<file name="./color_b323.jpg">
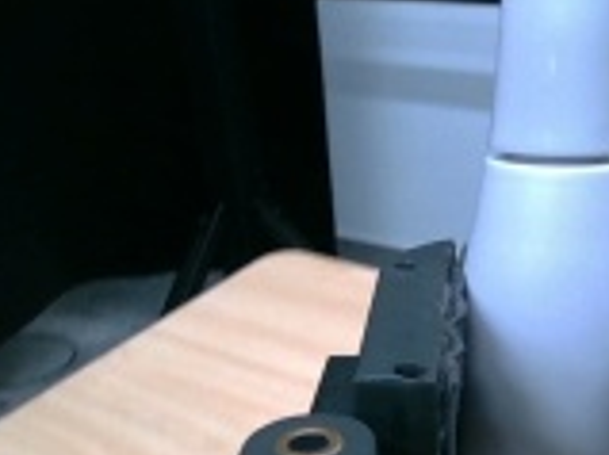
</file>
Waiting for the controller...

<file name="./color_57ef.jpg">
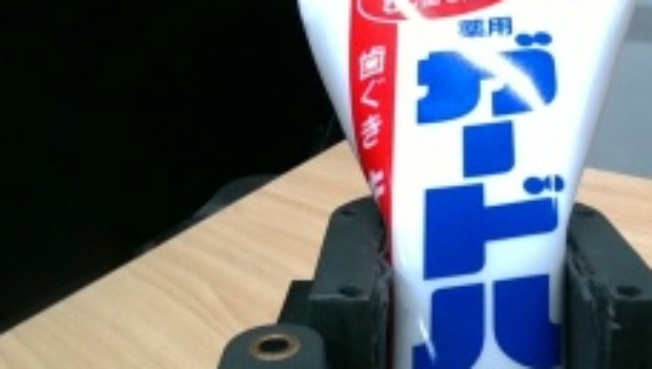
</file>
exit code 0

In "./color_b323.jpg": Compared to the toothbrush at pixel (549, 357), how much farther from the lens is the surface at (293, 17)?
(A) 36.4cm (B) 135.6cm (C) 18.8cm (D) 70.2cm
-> B
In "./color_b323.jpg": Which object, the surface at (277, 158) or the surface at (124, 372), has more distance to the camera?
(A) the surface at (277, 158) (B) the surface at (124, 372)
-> A
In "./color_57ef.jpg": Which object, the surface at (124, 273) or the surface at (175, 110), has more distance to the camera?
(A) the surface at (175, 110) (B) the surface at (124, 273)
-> A
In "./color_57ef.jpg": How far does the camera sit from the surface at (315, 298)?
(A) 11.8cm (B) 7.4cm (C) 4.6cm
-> B
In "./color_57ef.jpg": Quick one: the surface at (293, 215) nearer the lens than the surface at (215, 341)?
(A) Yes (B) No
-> B
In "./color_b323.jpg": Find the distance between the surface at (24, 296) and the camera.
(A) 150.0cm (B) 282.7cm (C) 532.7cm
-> A
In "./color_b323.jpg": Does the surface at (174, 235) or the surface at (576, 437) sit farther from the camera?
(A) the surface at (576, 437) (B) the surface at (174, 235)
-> B
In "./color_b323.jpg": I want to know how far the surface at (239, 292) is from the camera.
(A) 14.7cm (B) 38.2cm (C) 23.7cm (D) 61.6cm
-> D
